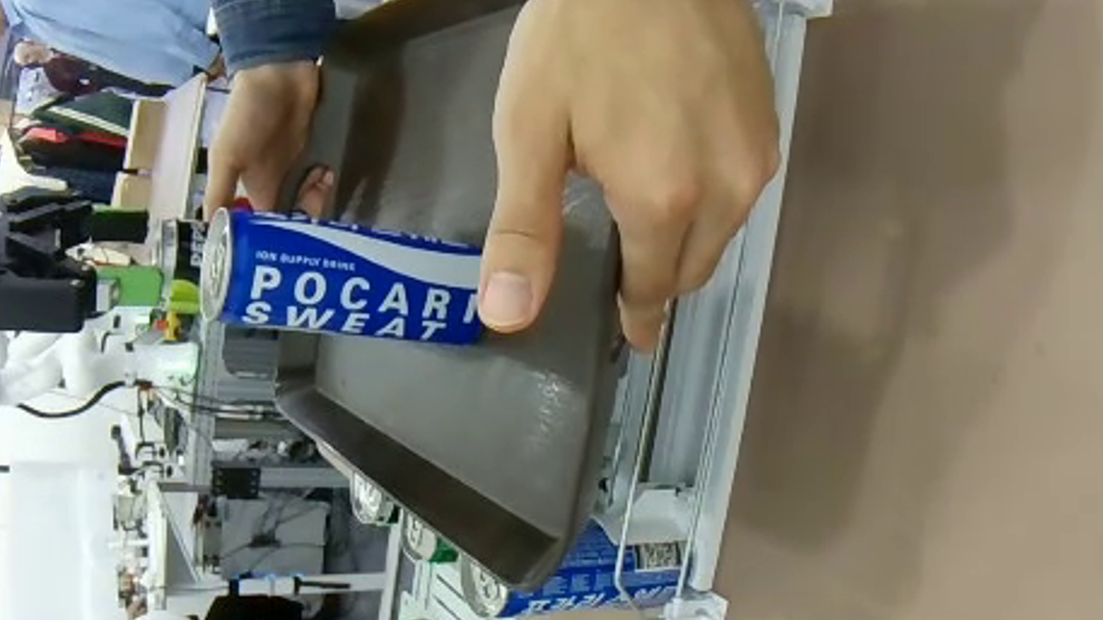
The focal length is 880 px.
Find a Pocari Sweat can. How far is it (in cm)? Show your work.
Position in the image: (281, 271)
Endpoints: (339, 332), (347, 226)
Size in the image = √((347 − 339)² + (332 − 226)²) = 106 px
Actual size ≈ 4.7 cm
Depth = focal length × actual size ÷ size in the image = 880 × 4.7 ÷ 106 = 39.0 cm
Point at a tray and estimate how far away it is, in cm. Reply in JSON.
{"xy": [486, 435], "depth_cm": 45.3}
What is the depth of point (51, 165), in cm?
345.5
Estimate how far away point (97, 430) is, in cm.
303.5
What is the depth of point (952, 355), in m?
0.391
